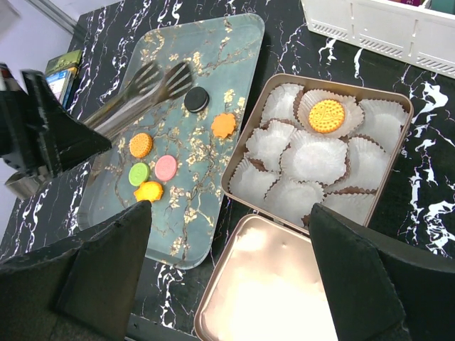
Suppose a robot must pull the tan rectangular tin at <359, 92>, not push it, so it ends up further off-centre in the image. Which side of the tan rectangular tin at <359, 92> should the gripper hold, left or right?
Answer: right
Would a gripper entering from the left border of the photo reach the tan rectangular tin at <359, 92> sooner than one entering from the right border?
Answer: no
